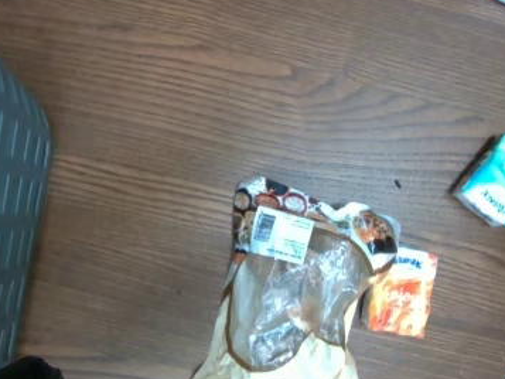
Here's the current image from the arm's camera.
- the white barcode label at (282, 229) real width: 2 in.
- measured depth of the white barcode label at (282, 229): 15 in.
